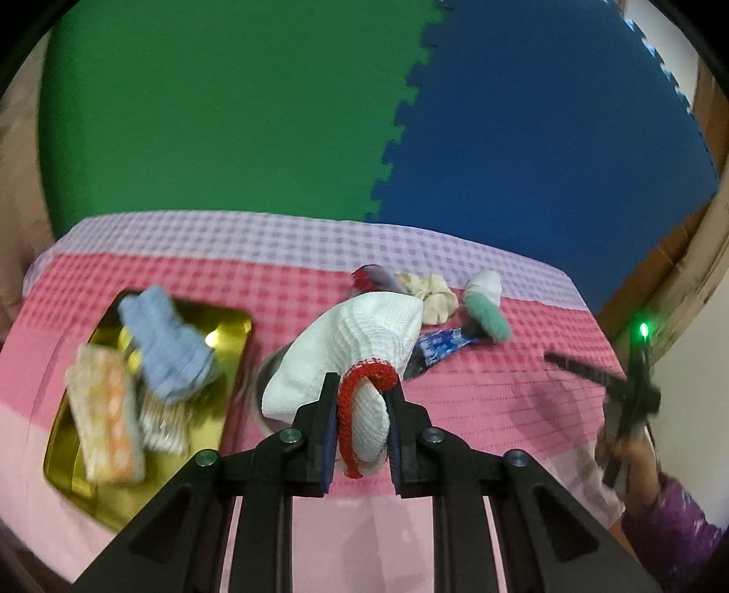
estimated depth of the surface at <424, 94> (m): 0.34
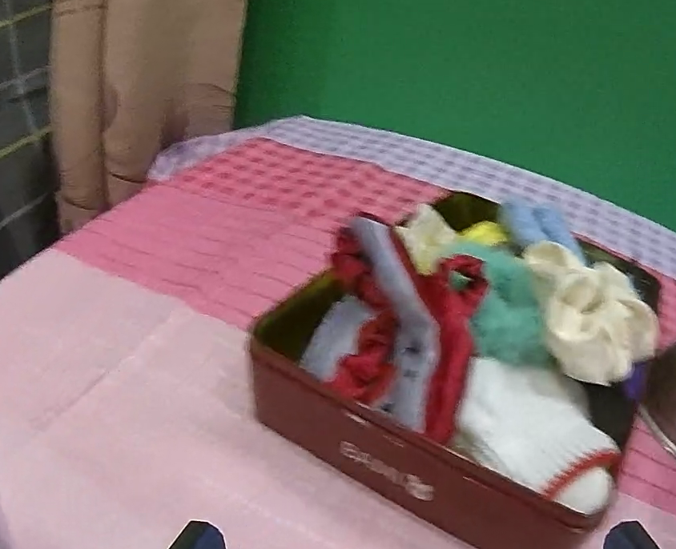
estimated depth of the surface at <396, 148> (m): 0.60
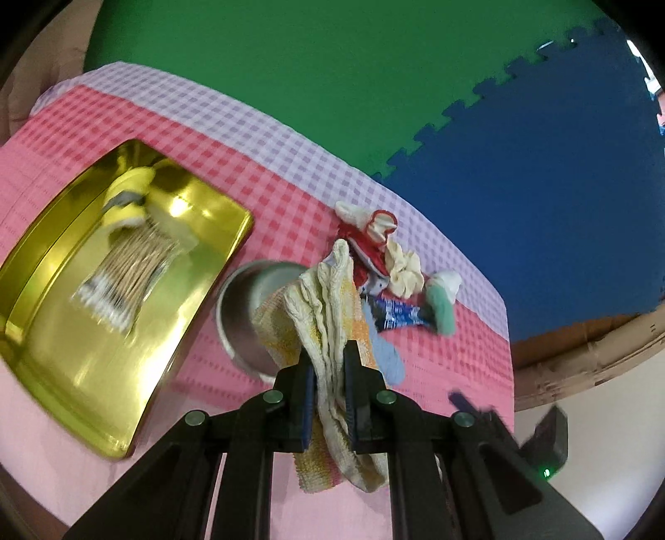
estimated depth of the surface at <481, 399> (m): 0.42
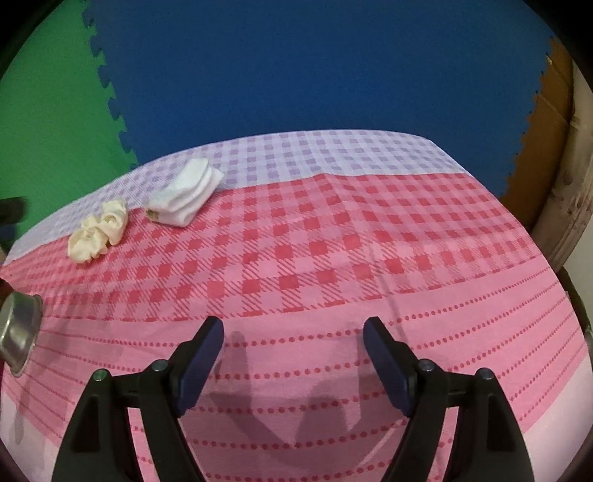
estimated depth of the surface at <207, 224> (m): 0.22
